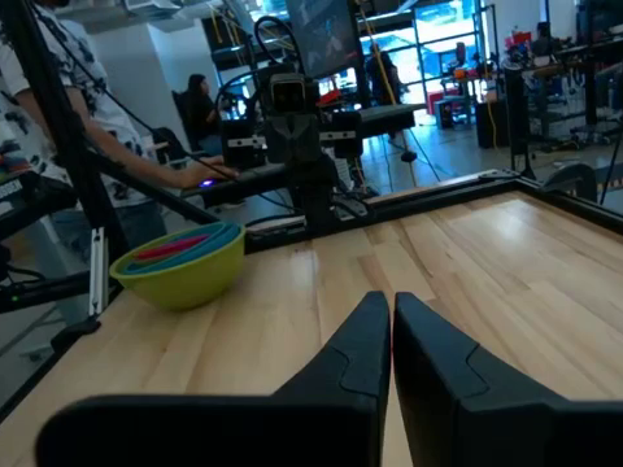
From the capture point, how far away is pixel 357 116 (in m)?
0.563

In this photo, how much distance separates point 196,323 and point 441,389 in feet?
1.747

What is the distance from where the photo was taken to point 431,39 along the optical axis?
14.558ft

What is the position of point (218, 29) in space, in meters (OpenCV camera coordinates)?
(-1.047, -2.327, 4.912)

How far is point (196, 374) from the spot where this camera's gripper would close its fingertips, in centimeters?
38.8

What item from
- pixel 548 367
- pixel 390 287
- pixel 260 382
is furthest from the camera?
pixel 390 287

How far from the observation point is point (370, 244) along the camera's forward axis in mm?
673

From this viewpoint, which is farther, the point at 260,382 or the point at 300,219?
the point at 300,219

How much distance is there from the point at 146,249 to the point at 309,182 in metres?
0.282

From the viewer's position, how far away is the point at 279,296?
0.573 metres

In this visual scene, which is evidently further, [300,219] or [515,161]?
[515,161]

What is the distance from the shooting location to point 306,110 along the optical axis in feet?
1.882

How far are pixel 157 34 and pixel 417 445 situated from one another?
18.068ft

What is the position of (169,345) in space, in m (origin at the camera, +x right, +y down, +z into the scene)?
(-0.169, 0.135, 0.521)

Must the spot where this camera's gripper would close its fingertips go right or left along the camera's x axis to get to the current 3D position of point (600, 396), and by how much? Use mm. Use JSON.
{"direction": "right", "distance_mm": 185}

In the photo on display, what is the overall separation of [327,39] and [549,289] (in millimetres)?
1076

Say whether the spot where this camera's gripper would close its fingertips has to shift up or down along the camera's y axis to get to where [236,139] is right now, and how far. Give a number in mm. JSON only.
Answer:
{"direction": "up", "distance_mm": 144}

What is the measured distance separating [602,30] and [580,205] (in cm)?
415.2

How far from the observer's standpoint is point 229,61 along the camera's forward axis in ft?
16.353

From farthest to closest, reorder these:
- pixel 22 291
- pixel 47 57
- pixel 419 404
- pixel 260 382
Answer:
pixel 22 291, pixel 47 57, pixel 260 382, pixel 419 404

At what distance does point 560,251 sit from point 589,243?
4.2cm

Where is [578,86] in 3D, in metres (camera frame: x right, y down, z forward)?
(2.535, -1.404, 3.786)

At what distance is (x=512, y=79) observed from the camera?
10.938 ft

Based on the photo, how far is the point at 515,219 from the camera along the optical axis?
0.617 metres

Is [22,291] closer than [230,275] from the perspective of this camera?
No

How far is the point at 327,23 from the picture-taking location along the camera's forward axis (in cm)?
123.5

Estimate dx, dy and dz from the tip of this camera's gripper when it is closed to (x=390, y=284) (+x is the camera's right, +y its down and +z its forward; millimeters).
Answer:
(79, 45, 417)
